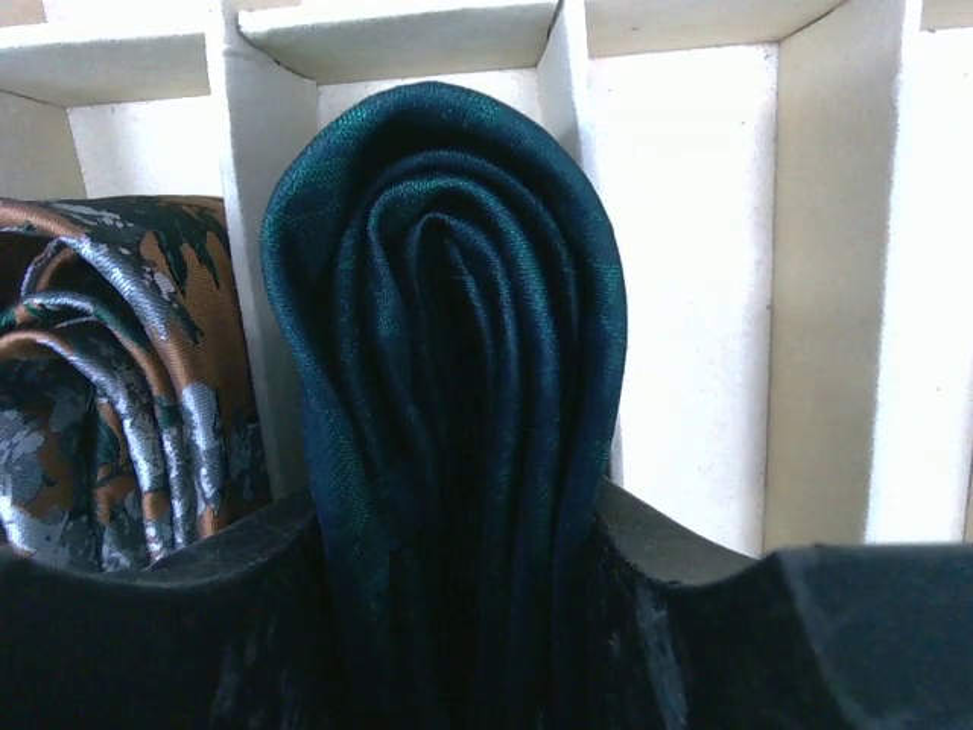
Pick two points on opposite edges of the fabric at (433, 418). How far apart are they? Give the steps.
Real span ~ 4.8 cm
Opposite edges: (304, 445), (621, 380)
Apparent span = sqrt((621 - 304)**2 + (445 - 380)**2) = 324 px
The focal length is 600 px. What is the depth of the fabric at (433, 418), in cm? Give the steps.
Distance from the camera = focal length * real span / apparent span = 600 * 4.8 / 324 = 8.9 cm
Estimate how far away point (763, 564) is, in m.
0.04
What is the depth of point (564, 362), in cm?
9.2
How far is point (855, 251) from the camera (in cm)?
12.1
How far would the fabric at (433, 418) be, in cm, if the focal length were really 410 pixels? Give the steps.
Distance from the camera = focal length * real span / apparent span = 410 * 4.8 / 324 = 6.1 cm
